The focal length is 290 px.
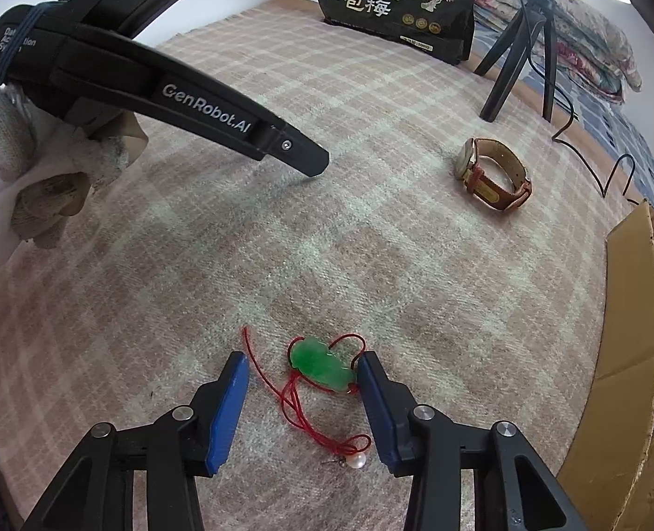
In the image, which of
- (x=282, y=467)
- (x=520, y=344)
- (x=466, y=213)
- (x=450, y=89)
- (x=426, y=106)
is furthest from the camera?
(x=450, y=89)

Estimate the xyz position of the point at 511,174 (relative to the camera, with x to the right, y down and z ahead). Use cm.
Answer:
(14.2, -7.2, 17.9)

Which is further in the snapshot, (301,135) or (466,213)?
(466,213)

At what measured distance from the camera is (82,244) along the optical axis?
14.5cm

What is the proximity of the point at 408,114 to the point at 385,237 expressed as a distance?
13.1 cm

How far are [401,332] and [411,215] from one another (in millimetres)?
69

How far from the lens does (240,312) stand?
129 millimetres

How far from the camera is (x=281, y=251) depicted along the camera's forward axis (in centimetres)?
14.4

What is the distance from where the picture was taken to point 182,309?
12.8 cm

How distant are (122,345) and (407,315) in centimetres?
14.6

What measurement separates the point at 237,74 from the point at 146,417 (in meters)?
0.300

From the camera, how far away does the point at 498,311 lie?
13.3 centimetres

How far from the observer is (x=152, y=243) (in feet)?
0.475

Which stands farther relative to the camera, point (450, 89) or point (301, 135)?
point (450, 89)

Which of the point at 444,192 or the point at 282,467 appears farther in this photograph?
the point at 444,192

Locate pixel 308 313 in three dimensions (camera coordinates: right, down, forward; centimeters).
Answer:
(-0.8, 2.2, 13.0)

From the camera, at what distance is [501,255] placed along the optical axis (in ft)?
0.495

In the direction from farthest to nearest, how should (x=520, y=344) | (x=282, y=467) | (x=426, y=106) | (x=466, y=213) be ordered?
(x=426, y=106) → (x=466, y=213) → (x=520, y=344) → (x=282, y=467)

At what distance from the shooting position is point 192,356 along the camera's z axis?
0.387 ft

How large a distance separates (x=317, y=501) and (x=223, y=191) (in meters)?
0.172

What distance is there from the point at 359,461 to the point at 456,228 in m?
0.133

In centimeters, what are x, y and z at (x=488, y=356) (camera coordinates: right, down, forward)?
(8.2, 4.4, 12.2)

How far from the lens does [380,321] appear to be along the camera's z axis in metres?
0.130
